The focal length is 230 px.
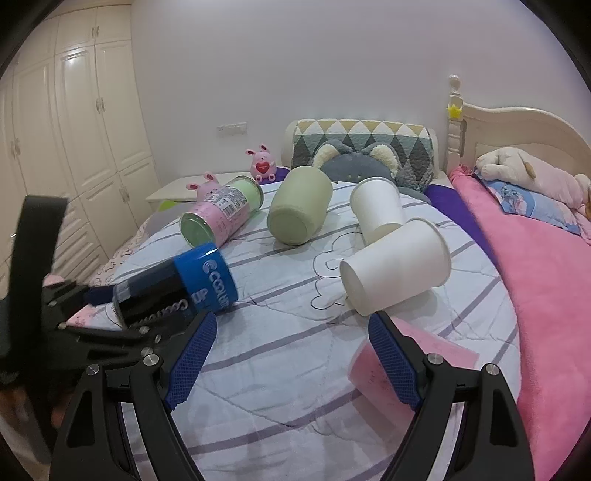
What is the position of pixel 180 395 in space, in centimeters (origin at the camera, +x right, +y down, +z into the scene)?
(-4.3, 5.5, 6.8)

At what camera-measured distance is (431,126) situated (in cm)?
83.3

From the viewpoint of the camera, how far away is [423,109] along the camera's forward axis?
79.8cm

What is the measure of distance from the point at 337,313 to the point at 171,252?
0.825 feet

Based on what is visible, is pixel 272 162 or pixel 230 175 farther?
pixel 230 175

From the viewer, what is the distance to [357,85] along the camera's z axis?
2.799 ft

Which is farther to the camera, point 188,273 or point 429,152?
point 429,152

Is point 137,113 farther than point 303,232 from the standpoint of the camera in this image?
Yes

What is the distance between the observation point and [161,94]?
1.202m

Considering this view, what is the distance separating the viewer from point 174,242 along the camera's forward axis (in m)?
0.324

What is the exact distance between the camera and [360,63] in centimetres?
76.8

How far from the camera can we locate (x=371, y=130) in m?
0.878

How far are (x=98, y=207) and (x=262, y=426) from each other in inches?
74.39

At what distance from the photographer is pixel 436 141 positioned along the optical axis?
79.2cm

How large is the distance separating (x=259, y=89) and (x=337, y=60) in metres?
0.463

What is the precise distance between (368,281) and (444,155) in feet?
3.751

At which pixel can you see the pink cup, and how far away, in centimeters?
[441,343], 10.1 centimeters

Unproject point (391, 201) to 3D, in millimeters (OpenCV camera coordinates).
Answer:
(117, -60, 245)
